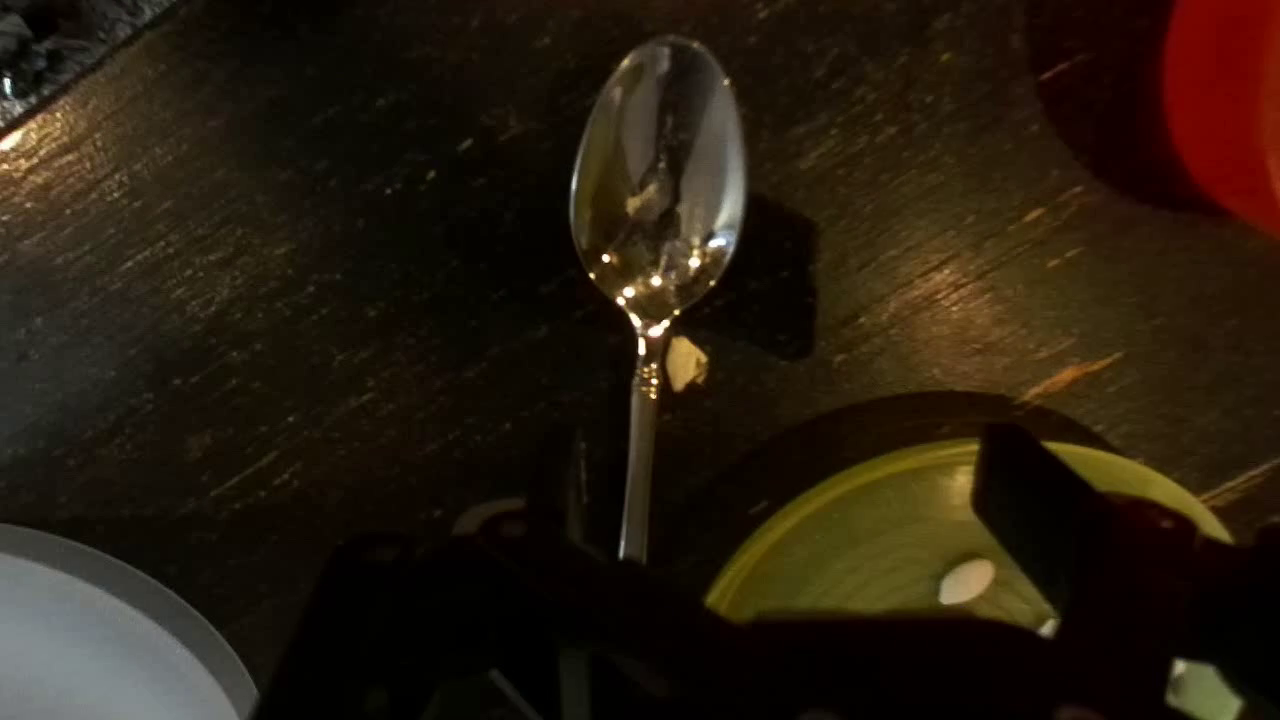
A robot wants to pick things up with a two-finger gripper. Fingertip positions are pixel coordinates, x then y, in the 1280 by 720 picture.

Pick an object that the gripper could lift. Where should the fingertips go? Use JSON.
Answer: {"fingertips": [[544, 101], [753, 280]]}

